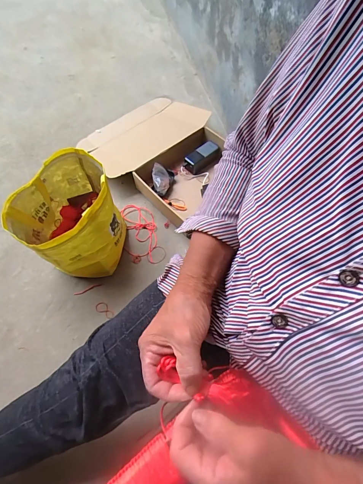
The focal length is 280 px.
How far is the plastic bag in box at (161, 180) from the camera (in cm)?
92.5
